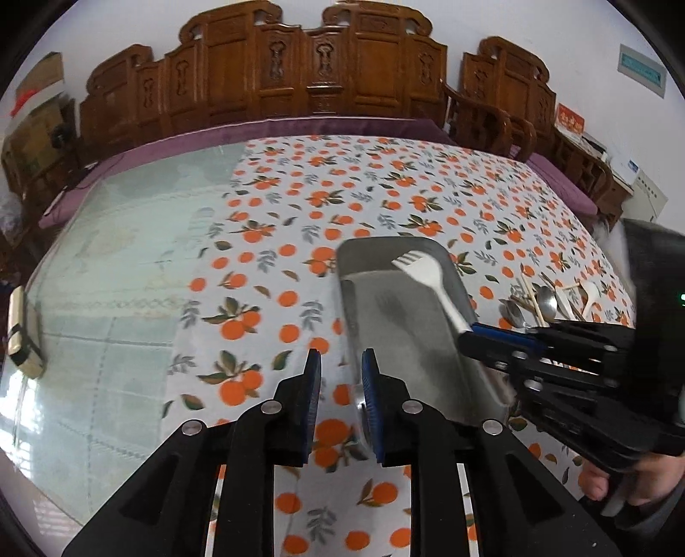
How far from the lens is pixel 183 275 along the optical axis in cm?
30.0

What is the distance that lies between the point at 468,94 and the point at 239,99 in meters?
1.15

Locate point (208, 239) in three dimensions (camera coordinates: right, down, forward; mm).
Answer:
(-190, -74, 335)

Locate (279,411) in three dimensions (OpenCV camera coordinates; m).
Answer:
(-0.021, 0.040, 0.079)

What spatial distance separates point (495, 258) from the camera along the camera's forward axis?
0.34 metres

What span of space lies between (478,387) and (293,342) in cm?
18.5

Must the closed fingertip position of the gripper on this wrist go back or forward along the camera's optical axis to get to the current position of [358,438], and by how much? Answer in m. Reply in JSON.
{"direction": "forward", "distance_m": 0.071}

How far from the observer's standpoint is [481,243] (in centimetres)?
36.1

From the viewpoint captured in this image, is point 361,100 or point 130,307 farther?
point 361,100

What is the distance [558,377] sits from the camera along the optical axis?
0.10 m

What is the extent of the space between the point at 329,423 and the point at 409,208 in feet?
1.09

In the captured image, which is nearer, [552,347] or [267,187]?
[552,347]

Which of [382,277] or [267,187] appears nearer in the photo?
[382,277]

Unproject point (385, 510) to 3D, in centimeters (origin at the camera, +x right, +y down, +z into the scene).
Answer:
(3.6, 18.2, 16.1)

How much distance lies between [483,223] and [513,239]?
0.198 feet

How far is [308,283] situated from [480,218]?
321 millimetres

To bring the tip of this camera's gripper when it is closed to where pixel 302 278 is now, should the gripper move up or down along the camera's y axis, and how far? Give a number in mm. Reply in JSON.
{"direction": "up", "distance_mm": 50}

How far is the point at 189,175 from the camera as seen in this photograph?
460 mm

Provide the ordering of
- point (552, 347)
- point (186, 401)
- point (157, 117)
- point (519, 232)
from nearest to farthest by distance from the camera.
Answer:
point (552, 347)
point (186, 401)
point (519, 232)
point (157, 117)

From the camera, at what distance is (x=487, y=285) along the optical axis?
311 mm

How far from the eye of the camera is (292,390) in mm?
95

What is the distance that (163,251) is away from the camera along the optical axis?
0.33m

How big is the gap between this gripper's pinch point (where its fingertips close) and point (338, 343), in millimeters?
126

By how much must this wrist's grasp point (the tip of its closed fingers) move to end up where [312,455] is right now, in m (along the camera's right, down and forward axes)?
(-0.024, 0.103, 0.060)

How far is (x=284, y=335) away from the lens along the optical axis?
258mm

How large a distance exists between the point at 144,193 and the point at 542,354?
688 millimetres

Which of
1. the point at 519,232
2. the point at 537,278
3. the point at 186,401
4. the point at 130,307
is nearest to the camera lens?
the point at 186,401
